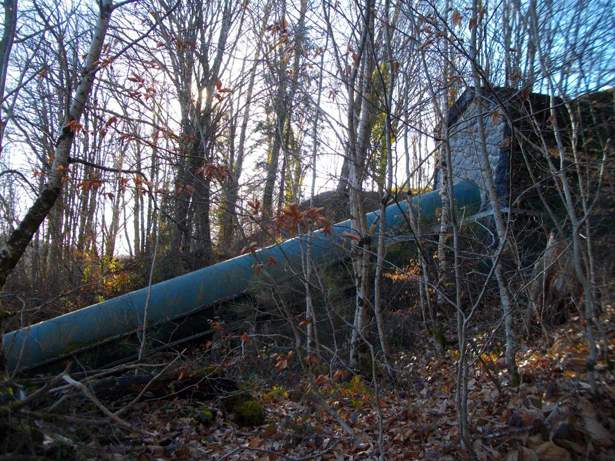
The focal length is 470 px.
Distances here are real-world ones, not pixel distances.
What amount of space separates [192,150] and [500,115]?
276 inches

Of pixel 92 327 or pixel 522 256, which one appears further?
pixel 92 327

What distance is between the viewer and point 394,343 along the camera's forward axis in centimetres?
845

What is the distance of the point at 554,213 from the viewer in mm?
7418

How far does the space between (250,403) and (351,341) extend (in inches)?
80.9

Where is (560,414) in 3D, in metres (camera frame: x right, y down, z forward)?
(1.93, 1.40, 3.61)

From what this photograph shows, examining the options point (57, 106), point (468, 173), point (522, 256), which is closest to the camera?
point (522, 256)

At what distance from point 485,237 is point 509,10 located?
3.66 metres

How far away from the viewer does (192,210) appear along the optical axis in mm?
12312

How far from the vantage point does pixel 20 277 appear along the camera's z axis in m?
12.0

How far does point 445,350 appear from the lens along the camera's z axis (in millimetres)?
7191

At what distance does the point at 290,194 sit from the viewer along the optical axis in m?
9.98

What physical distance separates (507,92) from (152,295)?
6648 millimetres

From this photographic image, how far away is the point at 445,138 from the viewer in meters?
3.99

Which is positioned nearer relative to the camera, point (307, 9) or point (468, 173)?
point (307, 9)

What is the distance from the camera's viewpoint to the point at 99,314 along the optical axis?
8383 millimetres

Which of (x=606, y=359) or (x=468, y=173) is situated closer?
(x=606, y=359)

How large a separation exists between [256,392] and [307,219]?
3706mm

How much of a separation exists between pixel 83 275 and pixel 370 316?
778 cm

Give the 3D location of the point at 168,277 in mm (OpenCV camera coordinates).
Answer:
(-3475, 1163, 11852)

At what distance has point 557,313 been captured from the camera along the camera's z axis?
5.39 m

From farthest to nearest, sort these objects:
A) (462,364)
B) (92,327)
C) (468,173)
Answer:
(468,173), (92,327), (462,364)

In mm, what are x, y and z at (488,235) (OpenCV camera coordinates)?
(2865, 71, 7504)
